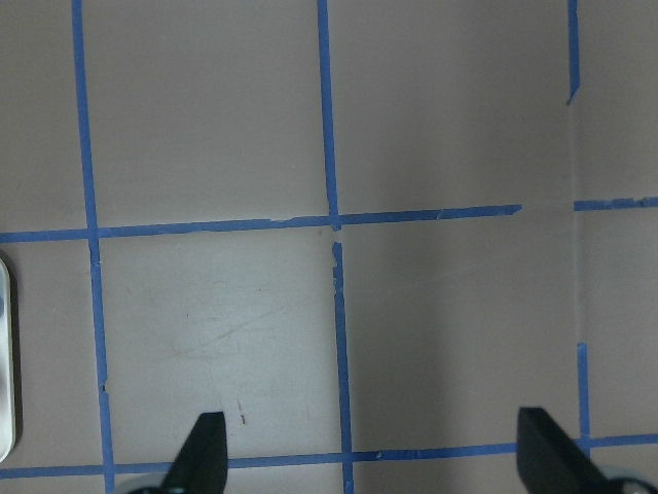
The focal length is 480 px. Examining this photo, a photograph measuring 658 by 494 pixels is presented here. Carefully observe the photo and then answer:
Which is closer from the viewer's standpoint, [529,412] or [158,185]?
[529,412]

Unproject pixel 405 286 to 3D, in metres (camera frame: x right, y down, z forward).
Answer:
(0.072, 0.040, 0.474)

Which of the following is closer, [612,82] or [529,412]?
[529,412]

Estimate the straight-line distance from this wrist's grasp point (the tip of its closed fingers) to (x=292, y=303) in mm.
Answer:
319

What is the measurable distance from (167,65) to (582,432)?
55.4 cm

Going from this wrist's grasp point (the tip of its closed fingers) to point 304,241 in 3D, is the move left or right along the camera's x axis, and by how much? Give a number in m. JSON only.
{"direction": "left", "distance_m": 0.040}

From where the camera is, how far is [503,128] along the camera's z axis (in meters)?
0.468

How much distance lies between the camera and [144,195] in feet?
1.540

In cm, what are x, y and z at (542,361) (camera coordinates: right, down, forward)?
(21.0, 11.6, 47.8)

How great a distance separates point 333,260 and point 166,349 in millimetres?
190

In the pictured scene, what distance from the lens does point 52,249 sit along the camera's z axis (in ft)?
1.547

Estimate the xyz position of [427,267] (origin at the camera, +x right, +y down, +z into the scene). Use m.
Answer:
(0.093, 0.021, 0.474)

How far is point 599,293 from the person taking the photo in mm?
475

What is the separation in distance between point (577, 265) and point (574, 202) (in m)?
0.063

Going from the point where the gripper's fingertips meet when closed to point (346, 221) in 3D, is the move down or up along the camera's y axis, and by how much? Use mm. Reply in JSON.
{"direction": "up", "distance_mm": 83}

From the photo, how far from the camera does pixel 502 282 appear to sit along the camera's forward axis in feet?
1.556

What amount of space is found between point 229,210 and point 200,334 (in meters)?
0.128

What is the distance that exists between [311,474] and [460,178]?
13.13 inches

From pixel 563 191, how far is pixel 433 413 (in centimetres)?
25.6

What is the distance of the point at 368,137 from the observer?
0.468m

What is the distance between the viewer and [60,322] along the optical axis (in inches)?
18.68

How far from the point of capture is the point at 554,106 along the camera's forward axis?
1.533 feet

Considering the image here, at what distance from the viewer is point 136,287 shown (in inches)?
18.64

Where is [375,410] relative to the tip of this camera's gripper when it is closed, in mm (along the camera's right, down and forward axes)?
(31, 107, 319)

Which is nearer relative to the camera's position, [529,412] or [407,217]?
[529,412]
